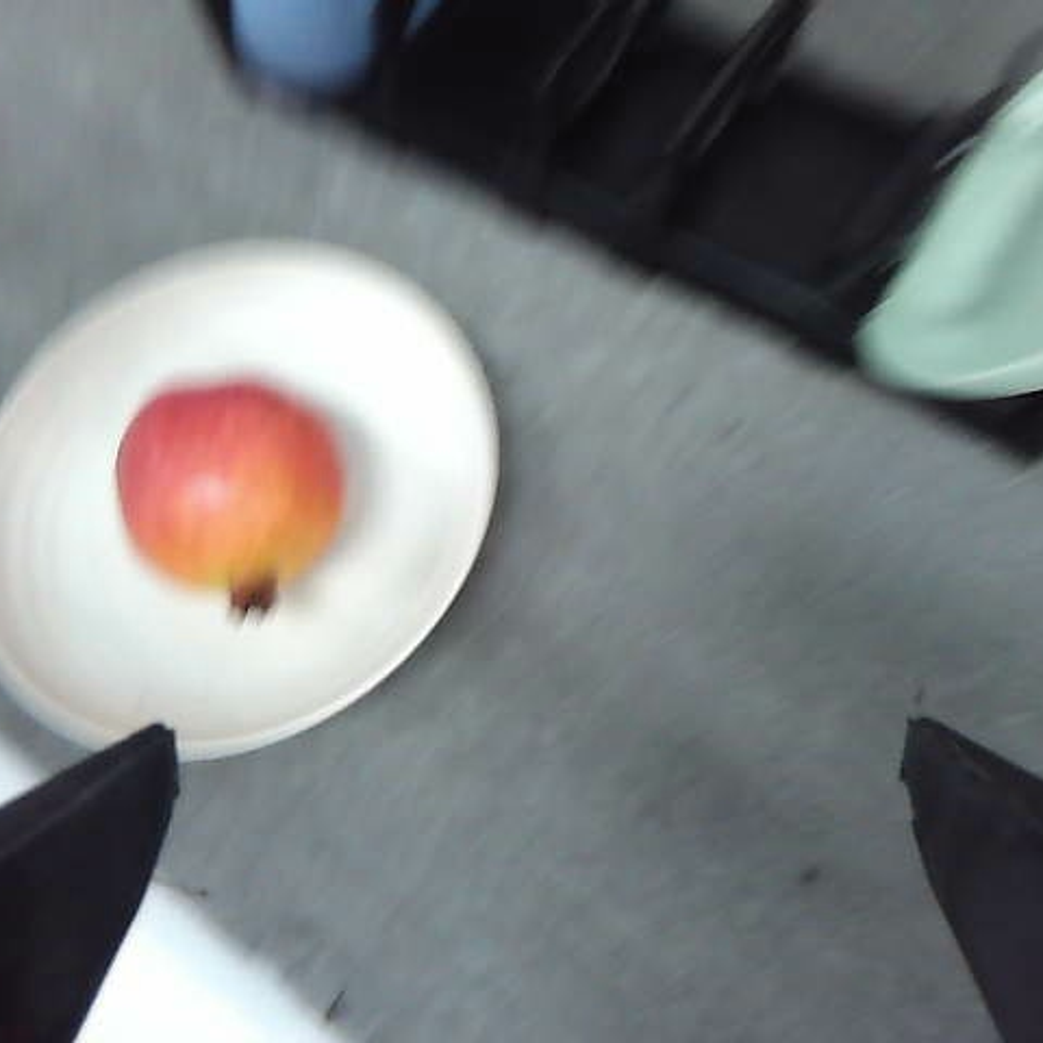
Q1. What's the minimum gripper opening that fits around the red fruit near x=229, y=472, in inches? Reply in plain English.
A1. A gripper closing on the red fruit near x=229, y=472 needs an opening of about 3.0 inches.

